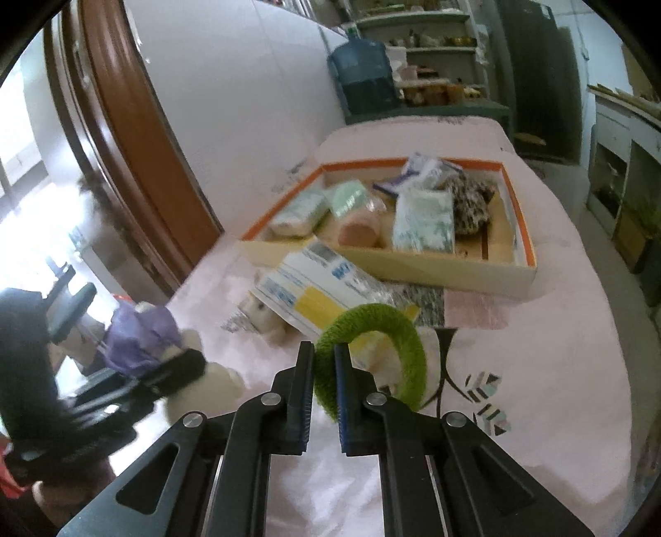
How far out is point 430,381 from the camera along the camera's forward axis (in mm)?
149

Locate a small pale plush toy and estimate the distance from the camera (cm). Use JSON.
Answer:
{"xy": [265, 314], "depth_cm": 19.8}

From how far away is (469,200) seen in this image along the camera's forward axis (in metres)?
0.212

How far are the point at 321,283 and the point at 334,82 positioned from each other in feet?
3.843

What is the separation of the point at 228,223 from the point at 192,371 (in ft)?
1.140

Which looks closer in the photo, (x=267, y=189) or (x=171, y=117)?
(x=171, y=117)

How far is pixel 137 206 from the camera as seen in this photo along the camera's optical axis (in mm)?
298

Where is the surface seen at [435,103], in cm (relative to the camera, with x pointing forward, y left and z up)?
(86.8, -49.7, 81.3)

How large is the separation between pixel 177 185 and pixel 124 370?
302 mm

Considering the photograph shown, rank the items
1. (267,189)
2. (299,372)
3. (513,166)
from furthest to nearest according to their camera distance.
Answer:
(267,189) → (513,166) → (299,372)

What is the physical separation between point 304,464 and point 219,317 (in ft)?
0.572

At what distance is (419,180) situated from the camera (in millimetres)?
282

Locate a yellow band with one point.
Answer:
(314, 289)

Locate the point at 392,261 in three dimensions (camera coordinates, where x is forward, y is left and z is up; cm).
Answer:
(19.9, -5.3, 1.7)

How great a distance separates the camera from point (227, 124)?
0.395 metres

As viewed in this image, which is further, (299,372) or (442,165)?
(442,165)

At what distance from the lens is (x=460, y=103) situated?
2.713 ft

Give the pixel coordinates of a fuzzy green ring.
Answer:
(372, 355)

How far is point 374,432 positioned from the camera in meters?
0.068

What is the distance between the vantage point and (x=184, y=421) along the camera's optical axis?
62mm
